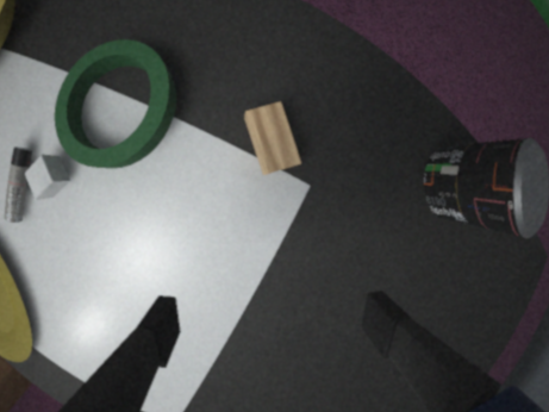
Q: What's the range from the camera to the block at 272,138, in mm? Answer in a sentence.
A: From the lens, the block at 272,138 is about 173 millimeters away.
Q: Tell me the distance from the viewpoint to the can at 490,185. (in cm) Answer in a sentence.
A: Seen from the camera, the can at 490,185 lies at a depth of 13.7 centimeters.
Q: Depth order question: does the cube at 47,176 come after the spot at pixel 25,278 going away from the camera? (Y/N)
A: N.
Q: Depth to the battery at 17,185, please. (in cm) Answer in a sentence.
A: The camera sees the battery at 17,185 at a depth of 14.5 centimeters.
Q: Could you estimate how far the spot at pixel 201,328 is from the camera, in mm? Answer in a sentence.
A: Looking through the camera, the spot at pixel 201,328 is about 202 millimeters away.
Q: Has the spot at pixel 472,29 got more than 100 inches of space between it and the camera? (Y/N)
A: N.
